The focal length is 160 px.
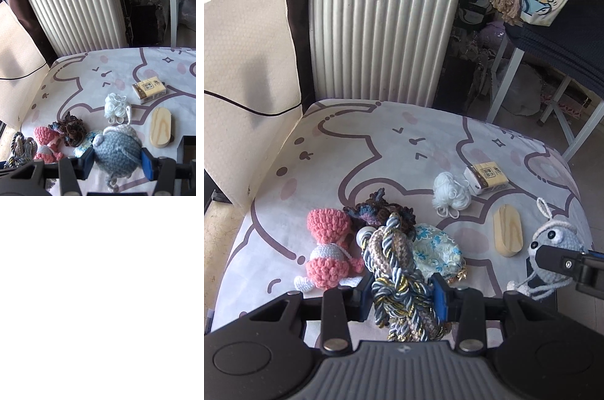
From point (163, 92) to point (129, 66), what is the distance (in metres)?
0.161

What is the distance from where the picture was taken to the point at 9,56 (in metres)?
0.467

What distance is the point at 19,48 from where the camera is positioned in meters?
0.507

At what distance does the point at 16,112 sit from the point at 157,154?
1.577 feet

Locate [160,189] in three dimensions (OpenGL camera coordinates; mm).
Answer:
(26, -39, -54)

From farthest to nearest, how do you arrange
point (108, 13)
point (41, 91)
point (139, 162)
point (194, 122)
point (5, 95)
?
point (41, 91), point (108, 13), point (5, 95), point (194, 122), point (139, 162)

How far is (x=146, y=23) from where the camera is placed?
0.708 m

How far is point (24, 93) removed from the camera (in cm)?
54.3

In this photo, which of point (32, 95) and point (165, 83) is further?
point (32, 95)

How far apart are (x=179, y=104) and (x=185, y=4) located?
0.809 m

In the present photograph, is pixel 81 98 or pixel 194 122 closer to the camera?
pixel 194 122

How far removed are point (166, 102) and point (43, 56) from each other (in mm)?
539

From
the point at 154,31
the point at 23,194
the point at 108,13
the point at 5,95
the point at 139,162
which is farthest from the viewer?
the point at 154,31

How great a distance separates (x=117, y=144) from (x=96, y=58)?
47.9cm

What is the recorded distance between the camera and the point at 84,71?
1.794 ft

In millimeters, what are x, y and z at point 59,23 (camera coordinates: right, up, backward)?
(-169, 309, -585)

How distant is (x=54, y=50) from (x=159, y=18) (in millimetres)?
546

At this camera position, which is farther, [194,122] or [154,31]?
[154,31]

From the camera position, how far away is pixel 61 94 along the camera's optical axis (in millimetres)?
514

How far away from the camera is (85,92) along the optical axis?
1.572 feet

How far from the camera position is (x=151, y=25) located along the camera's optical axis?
708 mm

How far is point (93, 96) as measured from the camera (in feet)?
1.498

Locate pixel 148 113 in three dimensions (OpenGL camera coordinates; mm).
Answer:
(123, -37, -365)
